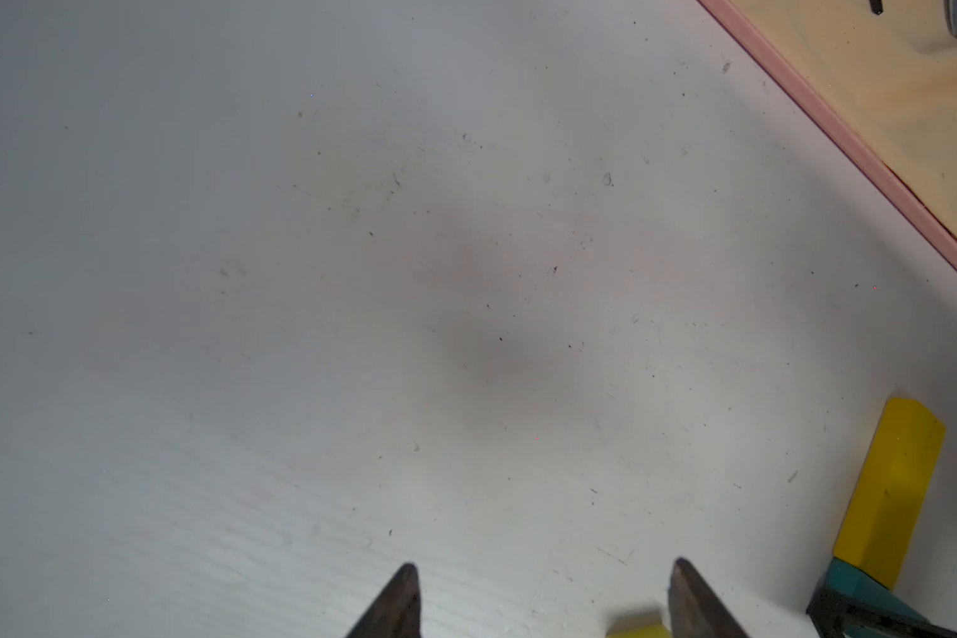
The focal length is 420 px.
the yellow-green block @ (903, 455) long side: 3.5 inches
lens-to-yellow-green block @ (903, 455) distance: 8.8 inches
